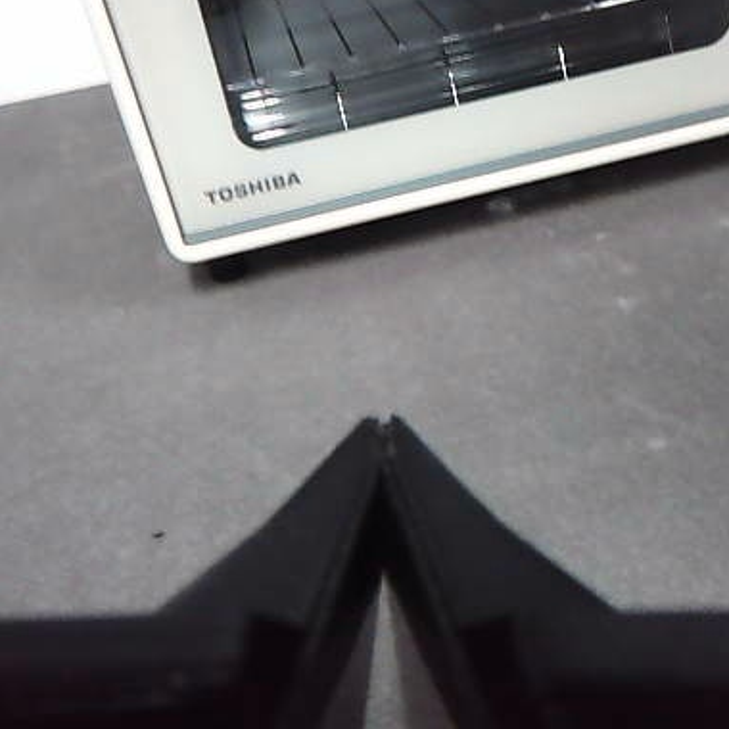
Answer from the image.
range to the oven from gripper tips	29 centimetres
